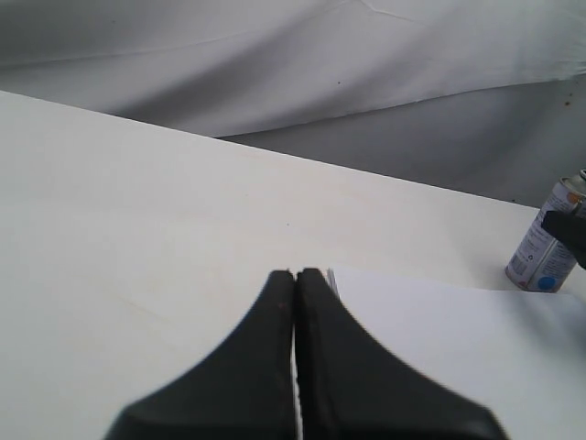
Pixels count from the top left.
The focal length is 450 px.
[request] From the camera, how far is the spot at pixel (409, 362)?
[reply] 0.386 m
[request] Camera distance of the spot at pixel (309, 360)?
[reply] 0.086 m
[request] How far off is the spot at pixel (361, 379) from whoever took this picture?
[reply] 0.066 m
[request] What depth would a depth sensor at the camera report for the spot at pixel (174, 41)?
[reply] 0.811 m
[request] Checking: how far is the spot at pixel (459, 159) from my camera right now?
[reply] 1.011 m
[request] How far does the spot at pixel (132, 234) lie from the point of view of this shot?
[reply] 0.442 m
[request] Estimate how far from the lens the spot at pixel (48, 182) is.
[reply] 0.480 m
